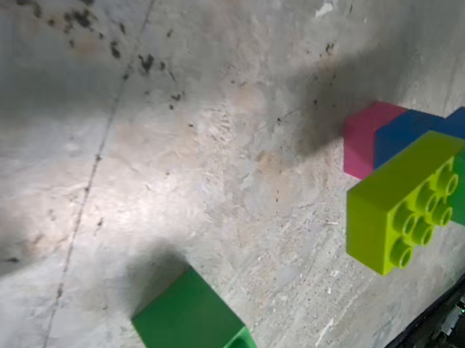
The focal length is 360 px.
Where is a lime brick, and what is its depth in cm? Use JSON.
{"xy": [397, 203], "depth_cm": 13.1}
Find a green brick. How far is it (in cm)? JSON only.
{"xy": [198, 341], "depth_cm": 13.2}
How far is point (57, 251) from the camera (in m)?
0.117
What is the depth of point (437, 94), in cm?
25.2
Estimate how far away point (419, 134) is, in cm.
17.2
